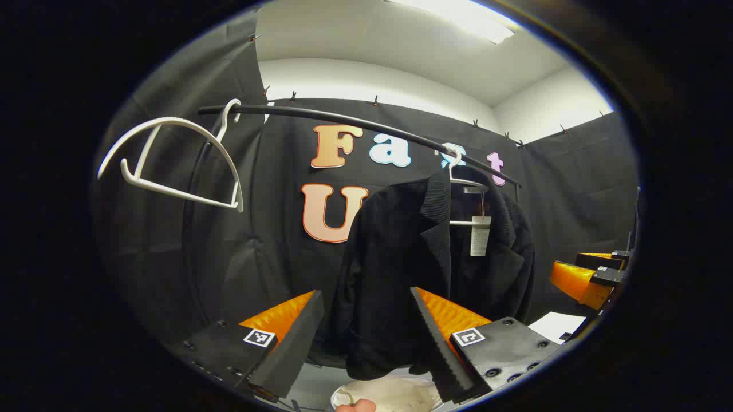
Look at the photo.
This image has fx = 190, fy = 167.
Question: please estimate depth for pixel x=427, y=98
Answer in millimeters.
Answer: 1544

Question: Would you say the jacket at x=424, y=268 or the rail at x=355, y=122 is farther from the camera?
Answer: jacket

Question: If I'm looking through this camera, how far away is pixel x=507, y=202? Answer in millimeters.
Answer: 361

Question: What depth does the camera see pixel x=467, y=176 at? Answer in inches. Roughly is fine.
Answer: 15

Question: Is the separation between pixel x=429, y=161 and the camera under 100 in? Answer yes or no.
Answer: Yes

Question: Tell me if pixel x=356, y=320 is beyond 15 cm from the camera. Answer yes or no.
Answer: Yes

